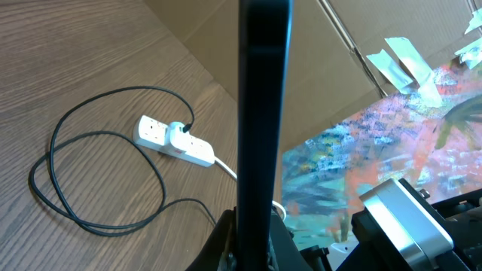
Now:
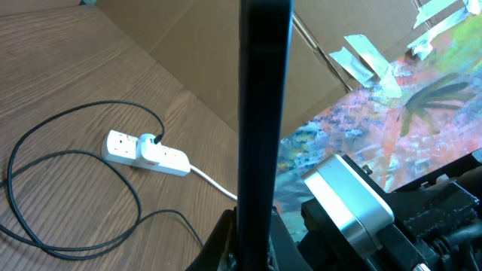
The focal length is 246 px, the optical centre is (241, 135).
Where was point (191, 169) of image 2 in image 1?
[215, 161]
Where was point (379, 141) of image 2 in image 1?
[410, 152]
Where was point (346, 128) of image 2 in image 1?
[376, 135]
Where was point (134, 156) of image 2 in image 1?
[163, 143]
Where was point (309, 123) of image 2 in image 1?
[337, 126]
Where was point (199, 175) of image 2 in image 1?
[223, 168]
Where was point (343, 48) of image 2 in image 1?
[382, 51]
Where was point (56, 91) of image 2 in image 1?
[96, 73]
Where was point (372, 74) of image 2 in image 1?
[411, 81]
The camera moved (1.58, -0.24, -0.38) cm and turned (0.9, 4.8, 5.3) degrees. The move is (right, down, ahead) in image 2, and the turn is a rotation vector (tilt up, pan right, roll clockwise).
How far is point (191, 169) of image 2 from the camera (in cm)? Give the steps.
Match in image 1: (215, 161)
Lens distortion: small
Without the rotation = (215, 161) rotated by (-0.9, -4.8, -5.3) degrees = (197, 169)
Shift in x = 197 - 191 = 6 px, too small to triangulate
Depth by eye ≈ 65.5 cm
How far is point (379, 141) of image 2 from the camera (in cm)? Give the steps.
Match in image 1: (410, 152)
Lens distortion: small
Without the rotation = (410, 152) rotated by (-0.9, -4.8, -5.3) degrees = (382, 141)
Shift in x = 382 - 379 = 3 px, too small to triangulate
Depth by eye ≈ 108.2 cm
